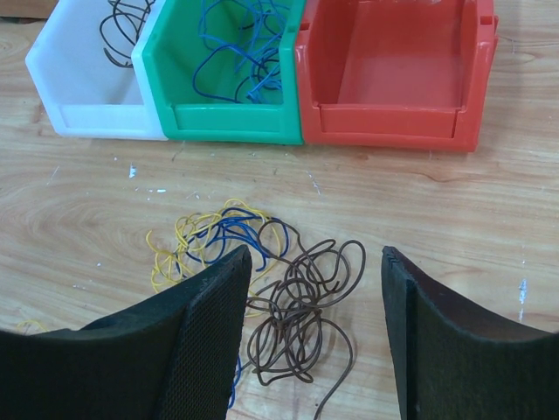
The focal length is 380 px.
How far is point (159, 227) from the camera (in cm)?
31.2
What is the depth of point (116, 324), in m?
0.07
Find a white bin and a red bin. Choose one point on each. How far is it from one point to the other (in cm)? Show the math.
White bin: pixel (97, 105), depth ≈ 32.0 cm
Red bin: pixel (396, 56), depth ≈ 32.0 cm
Gap in the image plane ≈ 26.0 cm
Depth gap = 32.0 - 32.0 = 0.0 cm
Total distance = √(gap in the image plane² + depth gap²) = √(26.0² + 0.0²) = 26.0 cm
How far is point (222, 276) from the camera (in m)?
0.11
